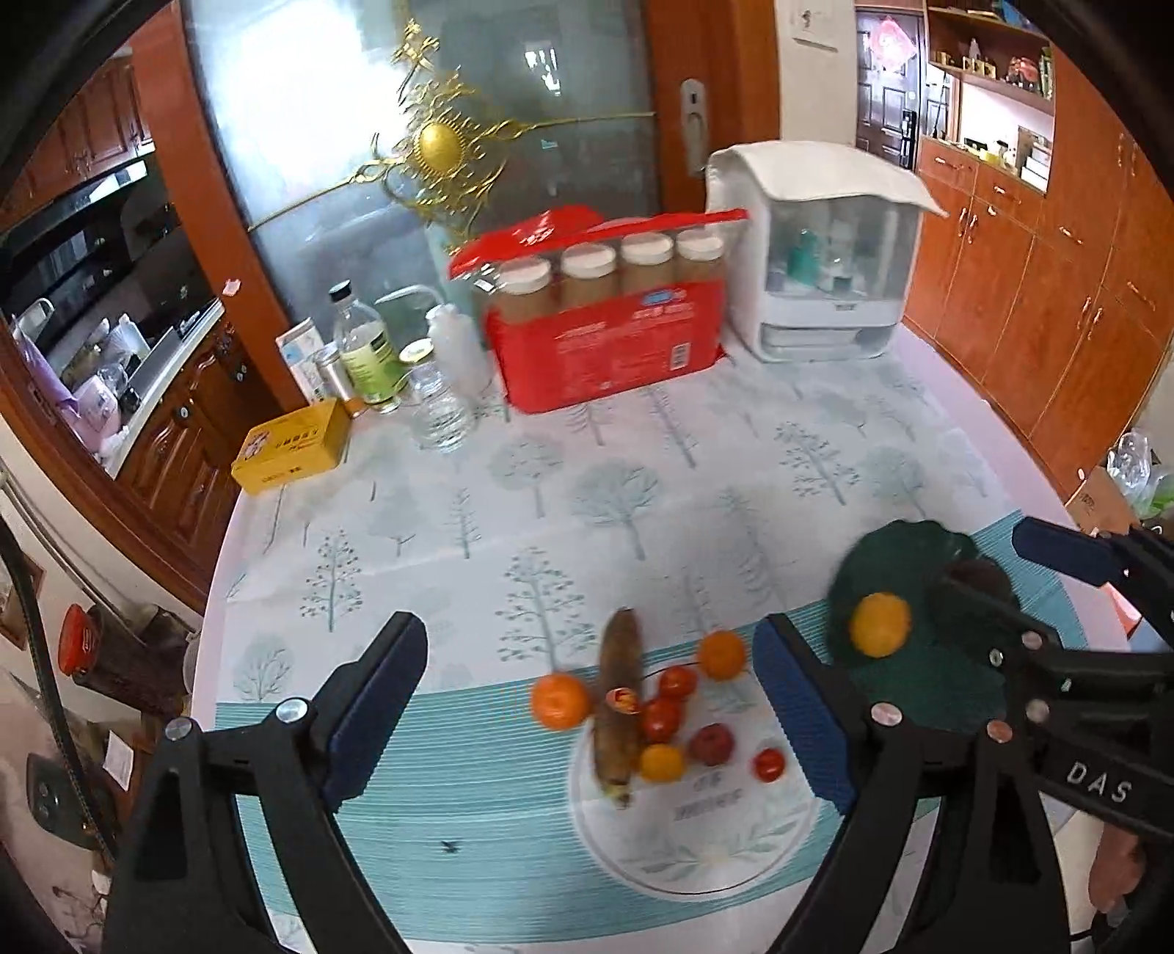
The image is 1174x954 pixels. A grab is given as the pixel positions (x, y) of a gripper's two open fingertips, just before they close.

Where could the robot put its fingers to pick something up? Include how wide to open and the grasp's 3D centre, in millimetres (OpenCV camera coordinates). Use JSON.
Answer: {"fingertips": [[760, 739], [770, 795]], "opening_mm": 48, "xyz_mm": [139, 207, 282]}

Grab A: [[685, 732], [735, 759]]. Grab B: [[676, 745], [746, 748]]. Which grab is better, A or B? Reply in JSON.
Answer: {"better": "A", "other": "blocked"}

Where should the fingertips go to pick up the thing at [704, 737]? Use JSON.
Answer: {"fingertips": [[692, 721], [730, 773]]}

